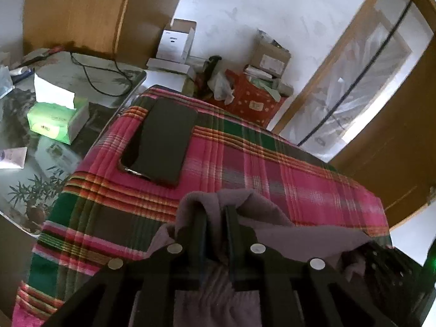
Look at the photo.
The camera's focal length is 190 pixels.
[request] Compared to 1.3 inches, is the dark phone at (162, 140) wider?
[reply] Yes
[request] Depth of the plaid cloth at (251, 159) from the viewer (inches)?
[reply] ~12.5 inches
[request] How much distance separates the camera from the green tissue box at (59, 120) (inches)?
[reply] ~11.0 inches
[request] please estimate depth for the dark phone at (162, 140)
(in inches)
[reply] ~10.0 inches
